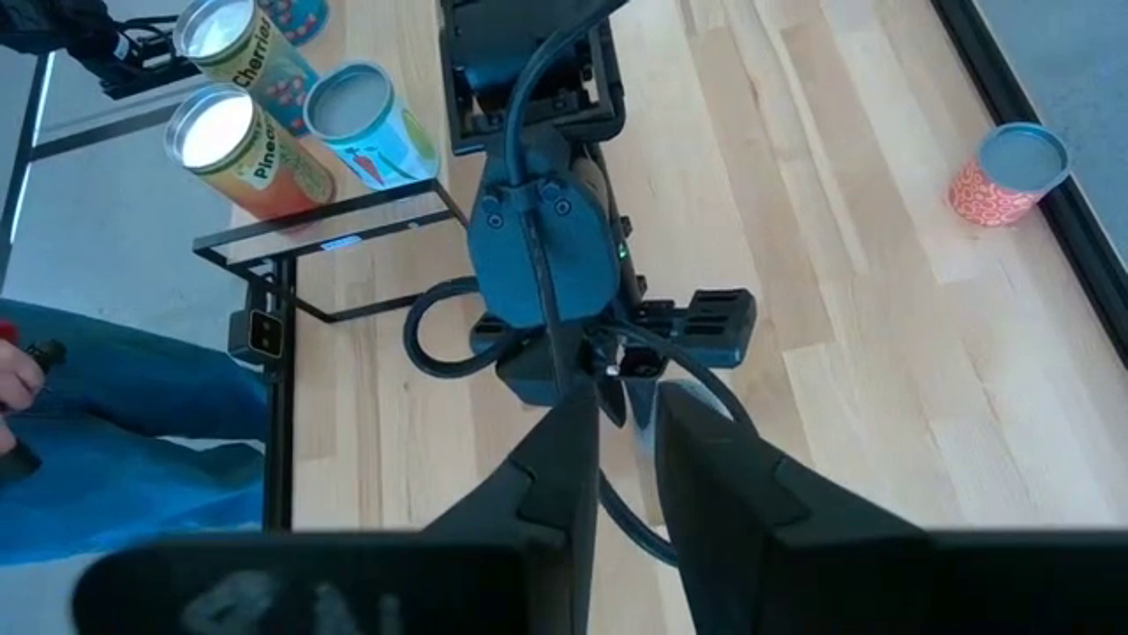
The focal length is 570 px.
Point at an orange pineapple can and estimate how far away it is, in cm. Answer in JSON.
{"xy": [230, 141], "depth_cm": 37.3}
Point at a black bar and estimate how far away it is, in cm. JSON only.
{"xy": [1070, 219], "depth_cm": 46.4}
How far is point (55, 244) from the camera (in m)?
1.95
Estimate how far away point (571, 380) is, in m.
0.28
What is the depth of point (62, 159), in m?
2.10
